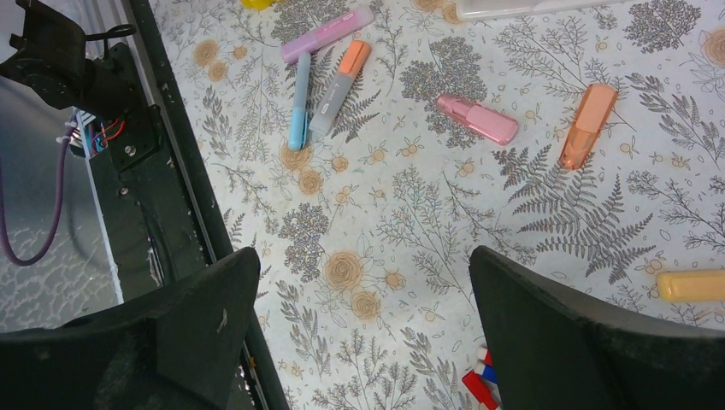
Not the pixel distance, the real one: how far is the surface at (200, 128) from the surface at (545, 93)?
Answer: About 406 millimeters apart.
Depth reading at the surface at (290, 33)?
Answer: Maybe 467 millimeters.
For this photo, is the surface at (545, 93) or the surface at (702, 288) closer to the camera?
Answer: The surface at (702, 288) is closer to the camera.
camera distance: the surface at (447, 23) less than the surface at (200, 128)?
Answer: yep
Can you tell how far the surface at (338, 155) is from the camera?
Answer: About 412 millimeters from the camera.
